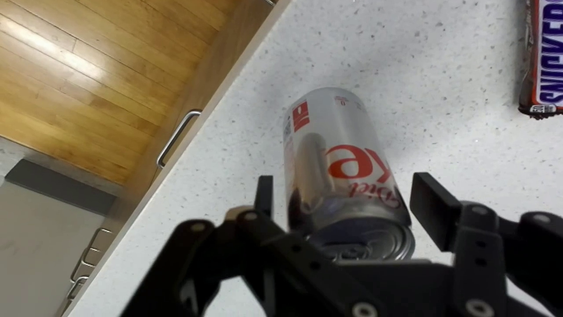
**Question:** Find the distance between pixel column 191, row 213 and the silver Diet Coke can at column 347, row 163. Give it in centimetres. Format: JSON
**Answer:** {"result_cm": 16}

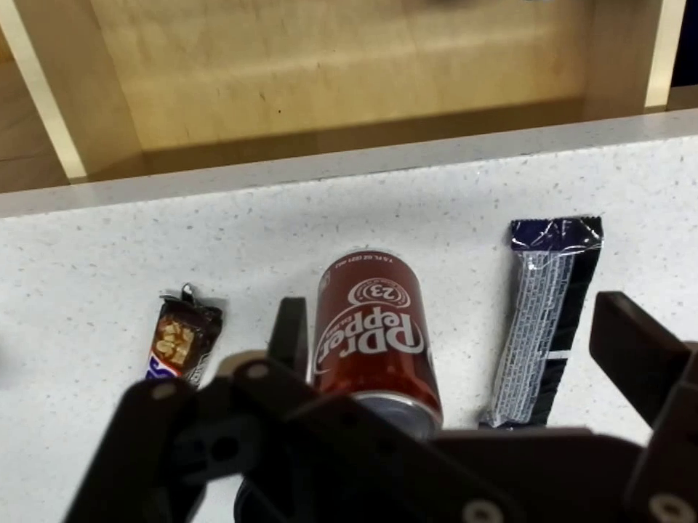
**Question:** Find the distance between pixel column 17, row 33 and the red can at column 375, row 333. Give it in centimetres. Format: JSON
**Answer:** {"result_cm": 25}

